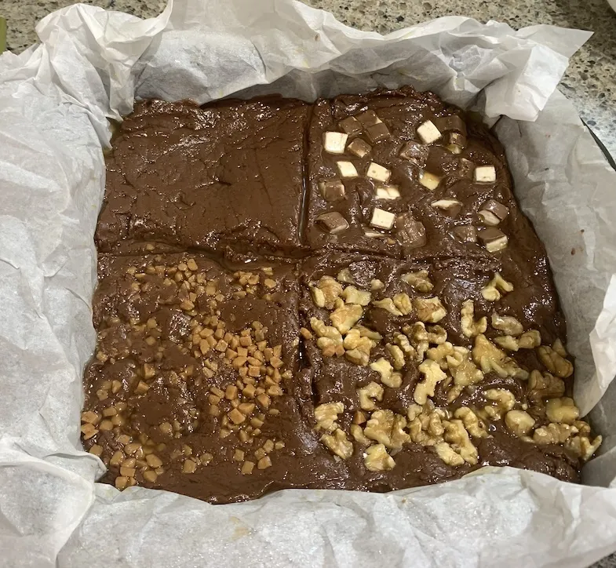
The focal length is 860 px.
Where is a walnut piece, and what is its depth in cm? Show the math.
Pixel: (495, 359)
Endpoints: (474, 345), (525, 379)
Size in the image = √((525 - 474)² + (379 - 345)²) = 61 px
True size ≈ 2.7 cm
Depth = focal length × true size / size in the image = 860 × 2.7 / 61 = 38.1 cm
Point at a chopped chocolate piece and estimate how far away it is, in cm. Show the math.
Pixel: (410, 233)
Endpoints: (402, 215), (417, 248)
Size in the image = √((417 - 402)² + (248 - 215)²) = 36 px
True size ≈ 1.7 cm
Depth = focal length × true size / size in the image = 860 × 1.7 / 36 = 40.6 cm
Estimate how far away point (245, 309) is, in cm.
38.6
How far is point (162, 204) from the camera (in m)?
0.411
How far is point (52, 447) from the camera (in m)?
0.339
